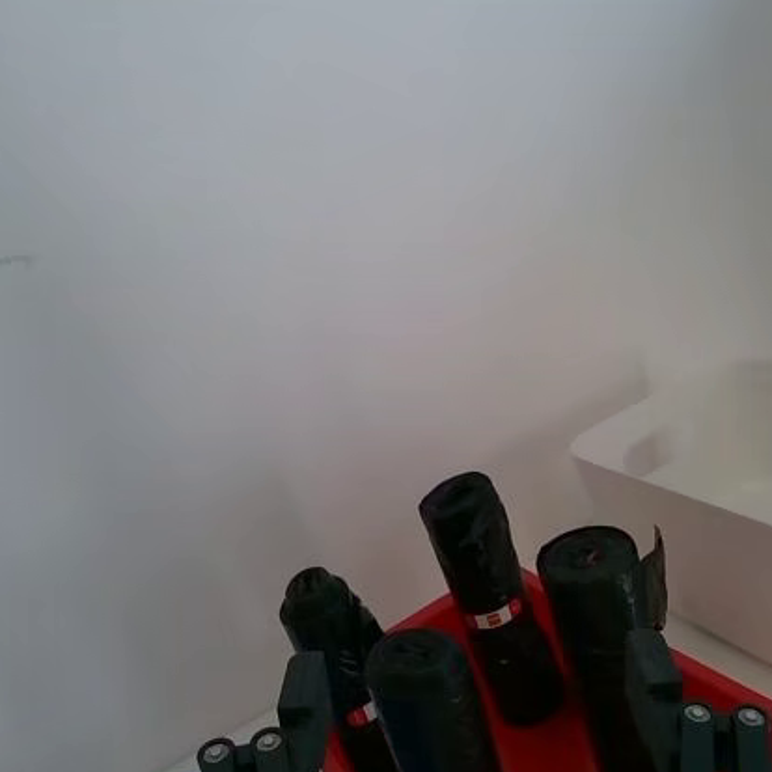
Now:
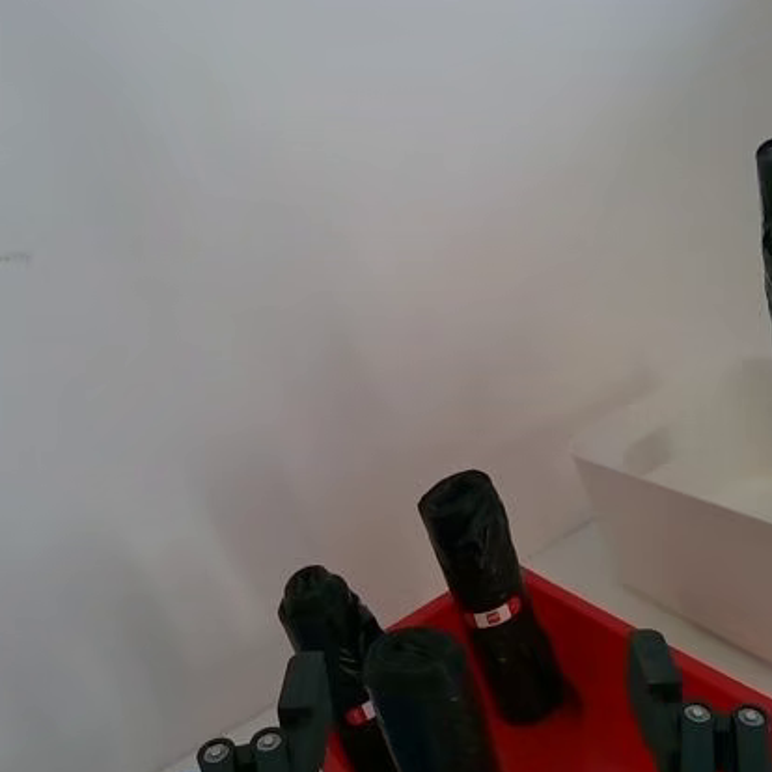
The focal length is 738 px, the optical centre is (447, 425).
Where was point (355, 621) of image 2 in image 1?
[356, 623]
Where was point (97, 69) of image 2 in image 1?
[99, 73]
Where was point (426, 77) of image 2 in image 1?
[426, 80]
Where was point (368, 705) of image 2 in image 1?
[369, 707]
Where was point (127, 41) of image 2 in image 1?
[129, 45]
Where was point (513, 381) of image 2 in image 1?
[514, 383]
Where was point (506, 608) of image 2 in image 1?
[506, 610]
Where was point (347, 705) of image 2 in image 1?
[348, 706]
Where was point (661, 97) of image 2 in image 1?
[660, 100]
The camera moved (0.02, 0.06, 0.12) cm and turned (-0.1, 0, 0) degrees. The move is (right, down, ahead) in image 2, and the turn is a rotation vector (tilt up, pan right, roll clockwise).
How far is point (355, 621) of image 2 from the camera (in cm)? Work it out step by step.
In image 1: (356, 623)
Lens distortion: small
Without the rotation = (356, 623) rotated by (0.1, 0, 0) degrees = (356, 622)
Shift in x = 356 - 355 = 1 px, too small to triangulate
Depth: about 36.1 cm
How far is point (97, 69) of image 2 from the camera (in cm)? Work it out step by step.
In image 1: (99, 73)
Lens distortion: small
Without the rotation = (99, 73) rotated by (0.1, 0, 0) degrees = (99, 71)
Shift in x = 99 - 97 = 2 px, too small to triangulate
Depth: about 42.1 cm
